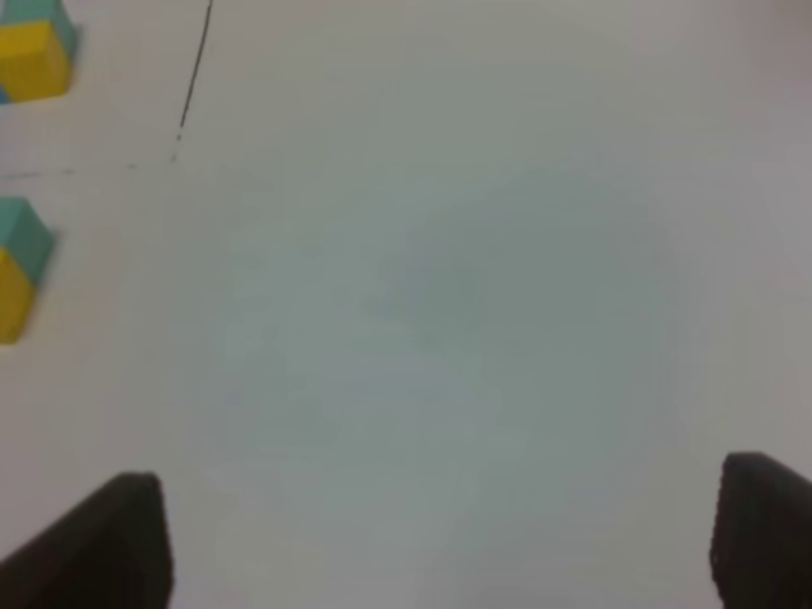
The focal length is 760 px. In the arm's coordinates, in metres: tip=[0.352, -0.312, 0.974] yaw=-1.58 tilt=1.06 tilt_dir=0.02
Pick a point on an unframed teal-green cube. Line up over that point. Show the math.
Unframed teal-green cube: at (23, 234)
Going straight down, the gripper lands: below the picture
Offset right in the picture ≈ -0.239 m
Offset up in the picture ≈ 0.269 m
Picture right, in the arm's axes = (cos(yaw), sin(yaw)) = (cos(-1.58), sin(-1.58)) = (-0.009, -1.000)
Picture up, in the arm's axes = (-sin(yaw), cos(yaw)) = (1.000, -0.009)
Move = offset right × picture right + offset up × picture up = -0.239 × (-0.009, -1.000) + 0.269 × (1.000, -0.009) = (0.271, 0.237) m
Goal = tip + move = (0.352, -0.312) + (0.271, 0.237) = (0.623, -0.075) m
Distance to move = √(0.271² + 0.237²) = 0.360 m
Lined up before moving (within 0.02 m)? 0.360 ≥ 0.02, so no
